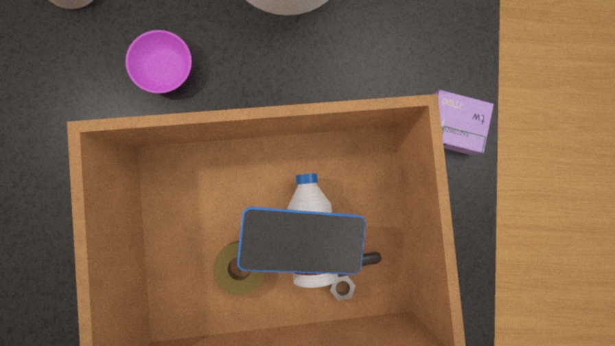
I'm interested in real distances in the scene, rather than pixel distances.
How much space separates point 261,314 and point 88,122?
1.064 ft

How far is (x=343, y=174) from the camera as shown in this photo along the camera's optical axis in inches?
17.32

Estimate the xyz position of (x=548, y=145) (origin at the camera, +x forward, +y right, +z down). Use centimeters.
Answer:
(126.5, 103.1, -11.9)

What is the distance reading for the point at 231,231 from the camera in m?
0.427

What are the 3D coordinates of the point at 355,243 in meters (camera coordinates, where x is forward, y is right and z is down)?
(0.378, 0.062, 0.090)

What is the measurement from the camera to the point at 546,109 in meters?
1.272

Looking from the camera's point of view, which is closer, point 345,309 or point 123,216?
point 123,216

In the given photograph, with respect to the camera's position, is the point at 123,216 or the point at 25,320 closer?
the point at 123,216

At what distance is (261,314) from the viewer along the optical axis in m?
0.424

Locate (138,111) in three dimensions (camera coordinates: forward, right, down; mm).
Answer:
(430, -246, -90)

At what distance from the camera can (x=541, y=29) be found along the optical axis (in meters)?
1.287

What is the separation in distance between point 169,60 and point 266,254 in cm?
31.4

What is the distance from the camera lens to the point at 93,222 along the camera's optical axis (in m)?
0.316

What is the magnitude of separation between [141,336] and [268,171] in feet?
0.906

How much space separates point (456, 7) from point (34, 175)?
0.678 meters

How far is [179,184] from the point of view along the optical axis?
0.426 meters

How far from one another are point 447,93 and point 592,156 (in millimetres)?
1332

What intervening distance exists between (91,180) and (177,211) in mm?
123

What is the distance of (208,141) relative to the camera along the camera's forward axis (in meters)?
0.429

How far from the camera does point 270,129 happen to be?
384 millimetres
